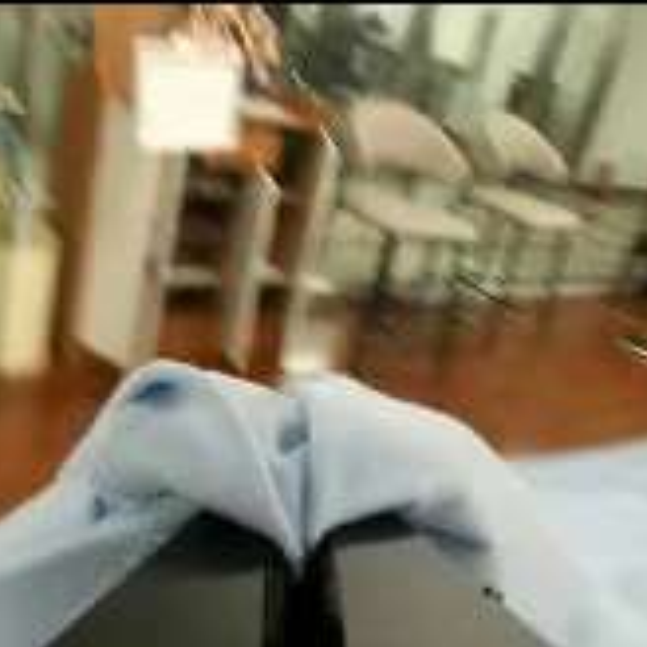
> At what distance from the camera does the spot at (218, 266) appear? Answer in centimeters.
approx. 243.3 cm
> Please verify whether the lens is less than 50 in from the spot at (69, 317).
no
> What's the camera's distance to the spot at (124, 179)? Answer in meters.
approx. 1.977 m
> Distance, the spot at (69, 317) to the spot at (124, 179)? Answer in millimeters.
approx. 364 mm
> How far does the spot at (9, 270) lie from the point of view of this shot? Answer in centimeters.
approx. 195.0 cm
